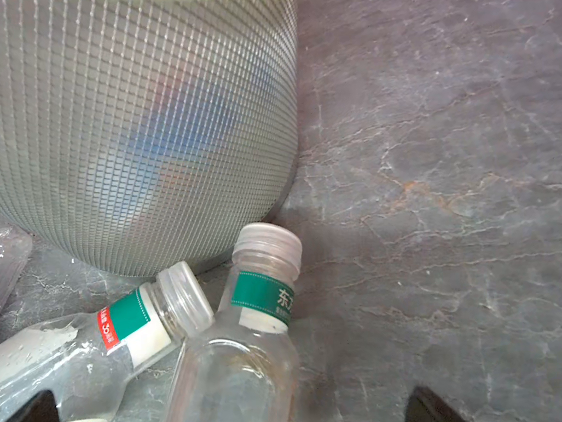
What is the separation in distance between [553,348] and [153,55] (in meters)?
0.24

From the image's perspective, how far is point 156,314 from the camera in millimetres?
198

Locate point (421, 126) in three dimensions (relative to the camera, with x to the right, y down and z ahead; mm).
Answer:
(101, -59, 291)

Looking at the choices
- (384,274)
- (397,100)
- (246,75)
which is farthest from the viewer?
(397,100)

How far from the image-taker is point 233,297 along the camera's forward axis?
19.9cm

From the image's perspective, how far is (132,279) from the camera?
26.0 centimetres

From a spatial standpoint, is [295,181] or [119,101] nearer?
[119,101]

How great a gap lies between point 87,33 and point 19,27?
0.69 inches

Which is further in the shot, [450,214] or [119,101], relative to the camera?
[450,214]

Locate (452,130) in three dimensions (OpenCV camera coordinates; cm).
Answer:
(12.0, -5.5, 28.7)

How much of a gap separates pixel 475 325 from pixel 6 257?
1.034 ft

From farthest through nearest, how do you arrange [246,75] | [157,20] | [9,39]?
[246,75] > [157,20] > [9,39]

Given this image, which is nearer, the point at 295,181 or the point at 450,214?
the point at 450,214

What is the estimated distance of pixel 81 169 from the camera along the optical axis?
139mm

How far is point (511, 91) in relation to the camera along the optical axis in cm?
29.6

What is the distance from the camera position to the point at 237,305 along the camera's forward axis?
196mm

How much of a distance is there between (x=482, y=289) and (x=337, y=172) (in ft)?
0.37

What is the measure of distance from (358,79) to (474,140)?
0.10 m

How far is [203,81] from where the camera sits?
142 mm

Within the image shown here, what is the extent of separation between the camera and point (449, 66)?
31.4 centimetres

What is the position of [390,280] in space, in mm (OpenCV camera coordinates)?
(65, 40, 243)

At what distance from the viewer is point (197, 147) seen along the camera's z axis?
16.7 centimetres

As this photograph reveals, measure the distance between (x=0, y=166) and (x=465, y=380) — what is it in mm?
243
